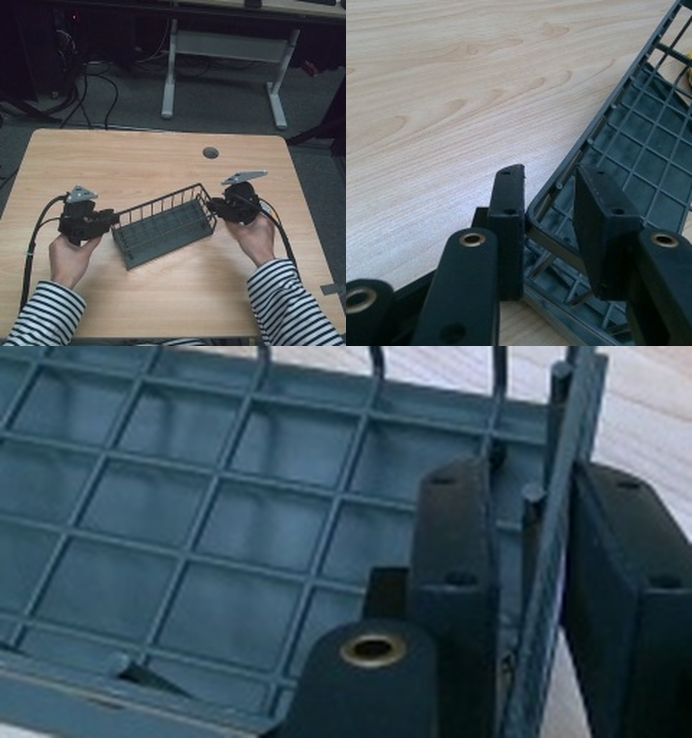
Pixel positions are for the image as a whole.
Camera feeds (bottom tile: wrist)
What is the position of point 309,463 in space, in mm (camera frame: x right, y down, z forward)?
(-8, -19, 188)

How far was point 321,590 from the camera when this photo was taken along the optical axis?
0.582 ft

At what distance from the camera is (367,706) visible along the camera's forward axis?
66mm

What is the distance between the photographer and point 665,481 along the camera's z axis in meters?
0.198

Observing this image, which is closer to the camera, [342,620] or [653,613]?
[653,613]

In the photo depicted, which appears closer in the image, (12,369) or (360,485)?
(360,485)

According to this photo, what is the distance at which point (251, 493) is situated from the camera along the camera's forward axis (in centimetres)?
18.9

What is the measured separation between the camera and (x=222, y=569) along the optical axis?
185 mm

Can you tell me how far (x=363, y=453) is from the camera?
0.186m

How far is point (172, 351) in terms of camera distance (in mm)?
201

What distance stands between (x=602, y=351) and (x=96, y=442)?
138 millimetres

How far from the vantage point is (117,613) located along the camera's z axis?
0.614ft

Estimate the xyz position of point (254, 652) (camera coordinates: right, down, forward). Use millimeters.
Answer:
(-19, 24, 178)

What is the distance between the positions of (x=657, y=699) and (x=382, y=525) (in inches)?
4.28

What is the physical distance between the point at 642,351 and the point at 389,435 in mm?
86

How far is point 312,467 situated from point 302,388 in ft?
0.066

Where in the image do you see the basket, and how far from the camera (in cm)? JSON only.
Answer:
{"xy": [110, 504], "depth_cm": 19.5}
